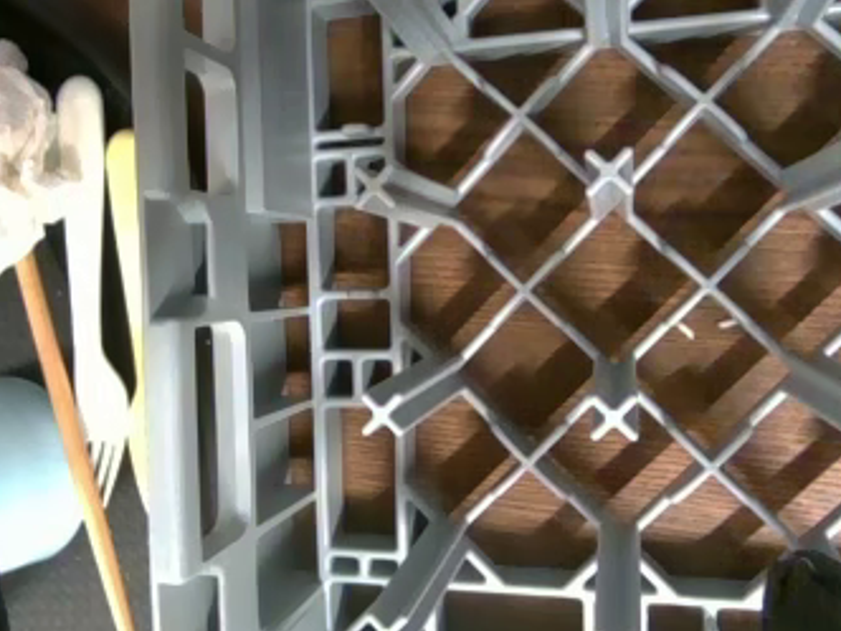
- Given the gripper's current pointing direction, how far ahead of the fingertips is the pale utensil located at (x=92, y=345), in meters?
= 0.193
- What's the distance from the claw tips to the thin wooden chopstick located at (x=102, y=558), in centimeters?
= 24.2
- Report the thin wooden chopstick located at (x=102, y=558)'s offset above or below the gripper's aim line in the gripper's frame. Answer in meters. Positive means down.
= 0.146
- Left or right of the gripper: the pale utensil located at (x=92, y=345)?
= left
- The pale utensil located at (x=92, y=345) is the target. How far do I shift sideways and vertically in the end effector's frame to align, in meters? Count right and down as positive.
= [-0.109, 0.073]
